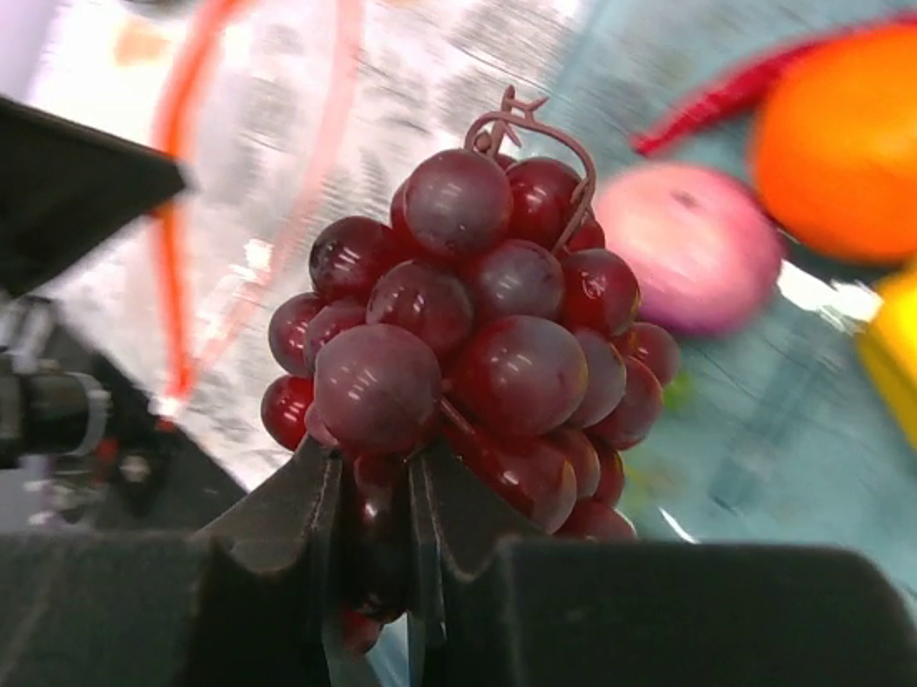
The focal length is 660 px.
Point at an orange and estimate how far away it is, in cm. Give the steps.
Position in the image: (834, 145)
Endpoints: (833, 43), (833, 256)
Apparent size = 256 - 43 = 213 px
True size ≈ 6.9 cm
Distance from the camera = focal length * true size / apparent size = 660 * 6.9 / 213 = 21.4 cm
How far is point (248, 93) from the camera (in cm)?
45.8
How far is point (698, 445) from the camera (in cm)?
28.5
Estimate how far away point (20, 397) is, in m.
0.446
